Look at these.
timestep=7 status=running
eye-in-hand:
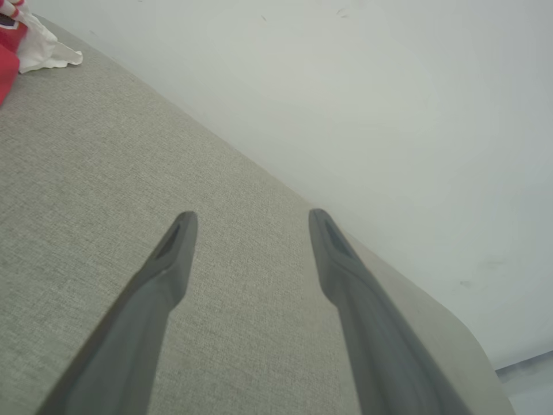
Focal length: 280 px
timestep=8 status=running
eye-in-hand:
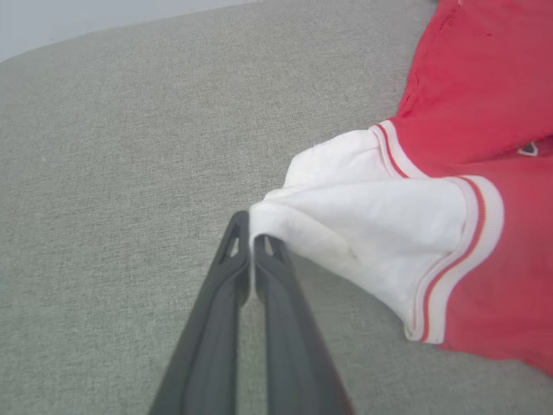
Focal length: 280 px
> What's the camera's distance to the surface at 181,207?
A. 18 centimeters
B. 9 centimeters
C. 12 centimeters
A
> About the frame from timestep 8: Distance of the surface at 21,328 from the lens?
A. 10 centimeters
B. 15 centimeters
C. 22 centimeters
B
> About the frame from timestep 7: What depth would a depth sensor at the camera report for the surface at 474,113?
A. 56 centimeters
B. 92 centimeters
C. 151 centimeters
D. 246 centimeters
A
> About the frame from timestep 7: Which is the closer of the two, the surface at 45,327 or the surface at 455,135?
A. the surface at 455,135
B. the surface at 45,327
B
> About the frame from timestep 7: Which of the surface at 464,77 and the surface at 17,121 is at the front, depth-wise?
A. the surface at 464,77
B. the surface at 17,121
B
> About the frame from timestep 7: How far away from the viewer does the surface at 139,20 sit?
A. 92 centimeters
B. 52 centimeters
B
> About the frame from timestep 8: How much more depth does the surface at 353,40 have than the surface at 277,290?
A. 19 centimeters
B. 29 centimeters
A
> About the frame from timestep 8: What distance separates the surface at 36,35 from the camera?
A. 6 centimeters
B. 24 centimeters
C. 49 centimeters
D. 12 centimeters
C
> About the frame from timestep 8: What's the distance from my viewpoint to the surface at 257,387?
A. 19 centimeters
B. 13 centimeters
B
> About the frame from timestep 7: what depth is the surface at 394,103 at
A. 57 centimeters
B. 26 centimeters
A
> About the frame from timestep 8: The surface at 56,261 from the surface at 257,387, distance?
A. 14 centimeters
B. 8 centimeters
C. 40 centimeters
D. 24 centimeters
A
